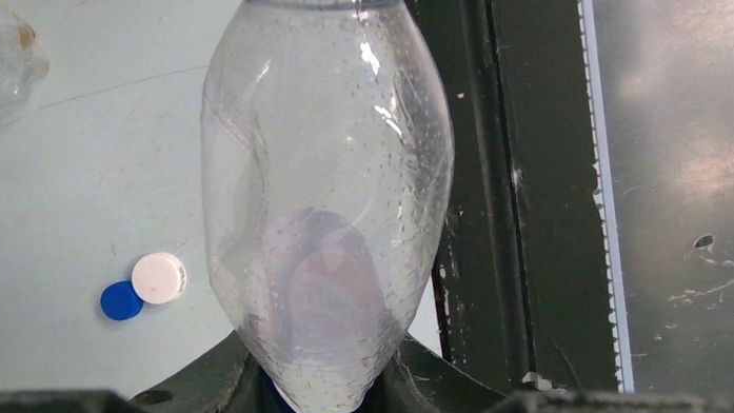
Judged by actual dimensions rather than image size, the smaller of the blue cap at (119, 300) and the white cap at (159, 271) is the blue cap.
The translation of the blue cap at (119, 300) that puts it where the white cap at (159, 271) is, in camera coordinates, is 3 cm right, 2 cm up and 0 cm back.
